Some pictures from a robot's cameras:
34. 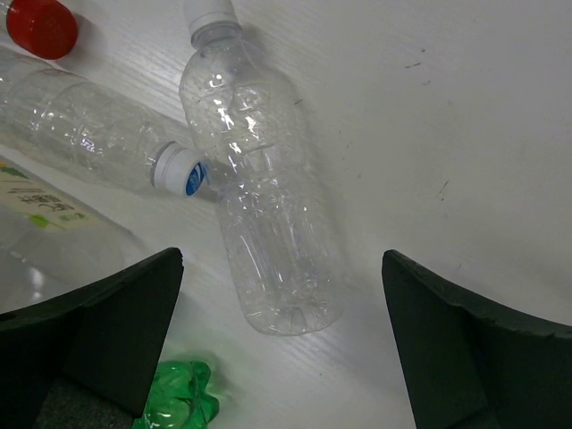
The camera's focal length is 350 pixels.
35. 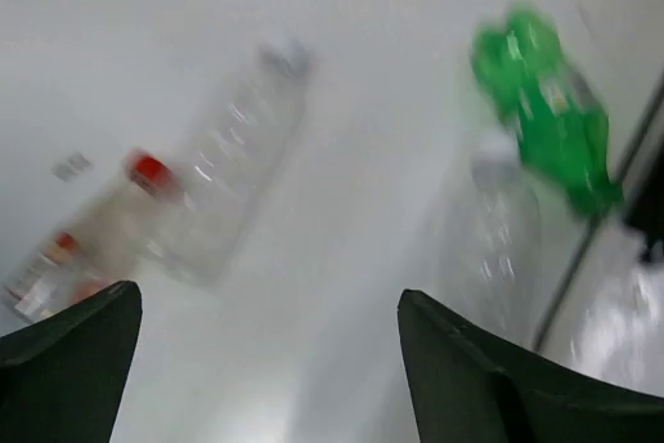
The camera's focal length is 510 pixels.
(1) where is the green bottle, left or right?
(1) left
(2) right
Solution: (2) right
